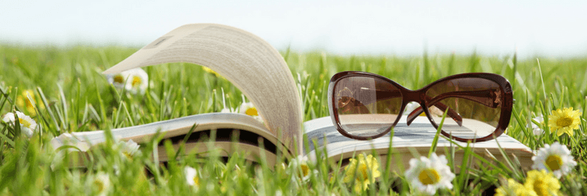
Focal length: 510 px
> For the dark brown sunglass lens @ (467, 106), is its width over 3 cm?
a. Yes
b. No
a
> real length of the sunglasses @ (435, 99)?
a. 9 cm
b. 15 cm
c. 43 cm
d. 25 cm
b
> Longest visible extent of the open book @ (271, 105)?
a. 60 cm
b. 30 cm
b
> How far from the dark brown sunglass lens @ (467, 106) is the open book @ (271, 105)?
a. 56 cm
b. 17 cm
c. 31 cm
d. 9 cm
b
